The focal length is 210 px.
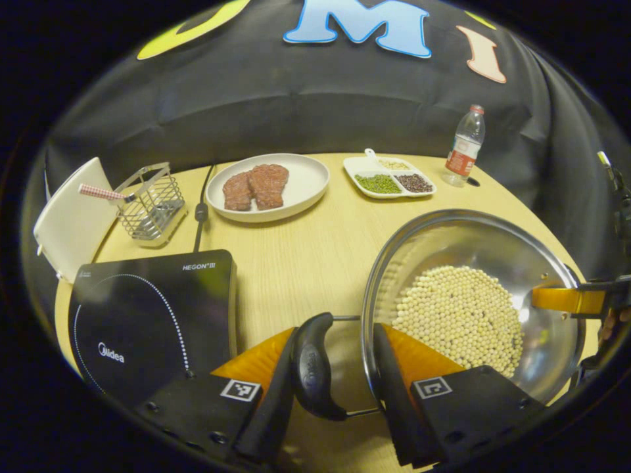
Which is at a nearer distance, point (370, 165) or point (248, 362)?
point (248, 362)

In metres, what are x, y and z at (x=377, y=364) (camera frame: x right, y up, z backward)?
(0.033, -0.083, -0.094)

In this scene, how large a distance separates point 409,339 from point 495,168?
0.847 metres

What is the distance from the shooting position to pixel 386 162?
0.445 m

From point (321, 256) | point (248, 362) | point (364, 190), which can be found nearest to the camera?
point (248, 362)

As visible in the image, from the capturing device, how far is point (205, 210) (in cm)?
27.8

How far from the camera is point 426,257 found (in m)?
0.206

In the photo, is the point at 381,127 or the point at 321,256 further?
the point at 381,127

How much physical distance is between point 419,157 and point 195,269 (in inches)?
24.05

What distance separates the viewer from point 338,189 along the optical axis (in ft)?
1.229

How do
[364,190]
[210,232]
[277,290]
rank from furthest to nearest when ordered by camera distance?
[364,190]
[210,232]
[277,290]

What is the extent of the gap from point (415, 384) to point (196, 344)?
0.150m

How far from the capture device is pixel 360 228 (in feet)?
0.976

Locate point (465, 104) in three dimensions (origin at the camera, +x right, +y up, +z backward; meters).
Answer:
(0.423, 0.446, -0.372)

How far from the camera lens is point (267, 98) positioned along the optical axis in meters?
0.370

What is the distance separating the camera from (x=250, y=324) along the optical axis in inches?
7.59

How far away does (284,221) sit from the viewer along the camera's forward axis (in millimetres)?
311

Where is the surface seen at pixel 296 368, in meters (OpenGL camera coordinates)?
(-0.012, -0.082, -0.093)

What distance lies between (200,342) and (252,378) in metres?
0.075

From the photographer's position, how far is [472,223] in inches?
7.51

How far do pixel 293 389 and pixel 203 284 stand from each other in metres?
0.129

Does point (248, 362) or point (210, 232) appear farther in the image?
point (210, 232)

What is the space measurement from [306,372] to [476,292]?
22.4 cm
